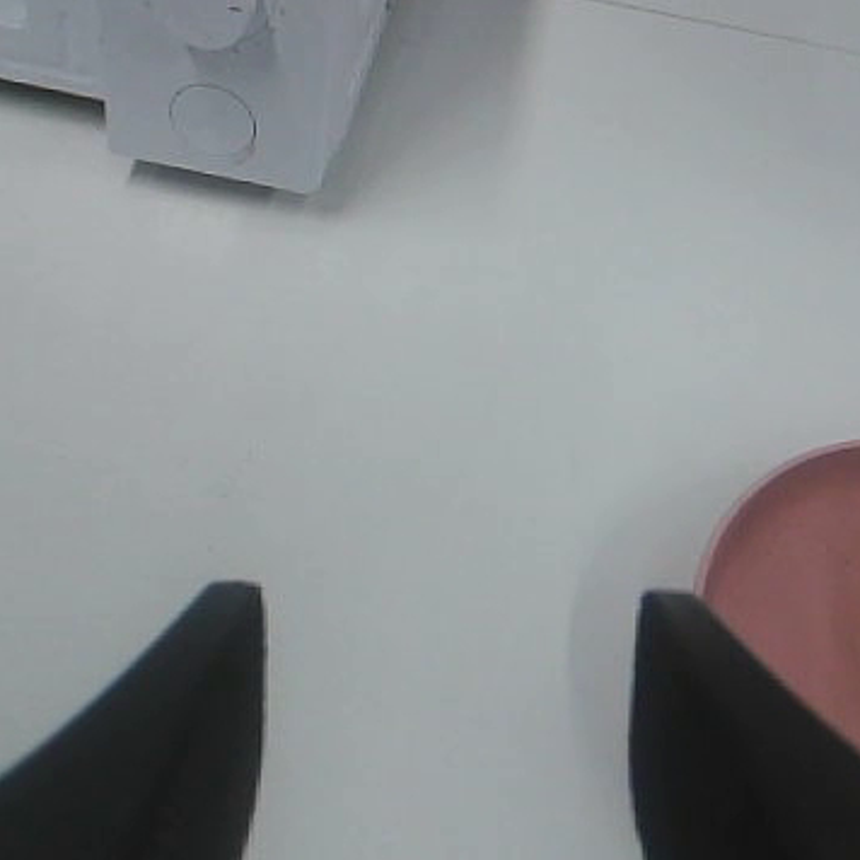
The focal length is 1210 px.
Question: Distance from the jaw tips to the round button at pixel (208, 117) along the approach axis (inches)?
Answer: 15.8

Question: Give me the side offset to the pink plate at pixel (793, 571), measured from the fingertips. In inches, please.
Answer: right by 4.8

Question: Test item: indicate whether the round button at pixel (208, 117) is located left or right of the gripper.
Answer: left

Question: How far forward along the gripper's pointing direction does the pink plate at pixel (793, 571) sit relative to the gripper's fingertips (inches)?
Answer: 10.5

